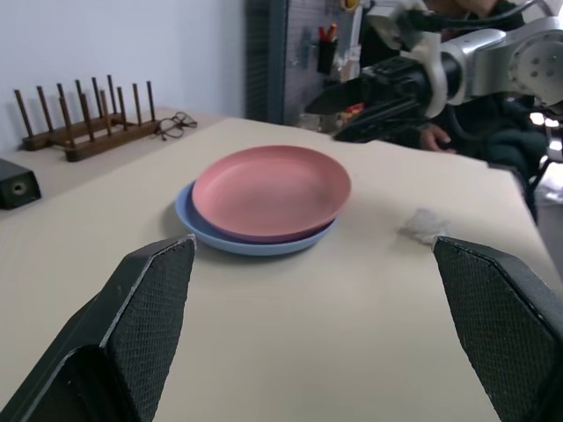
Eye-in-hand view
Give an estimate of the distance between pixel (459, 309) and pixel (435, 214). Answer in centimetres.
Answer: Approximately 39.5 cm.
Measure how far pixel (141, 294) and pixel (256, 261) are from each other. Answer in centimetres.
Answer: Roughly 27.7 cm in a straight line.
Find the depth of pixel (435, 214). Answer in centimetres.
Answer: It's roughly 45.0 cm from the lens.
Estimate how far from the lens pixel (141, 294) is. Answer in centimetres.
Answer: About 6.8 cm.
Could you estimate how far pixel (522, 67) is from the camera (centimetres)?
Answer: About 29.6 cm from the camera.
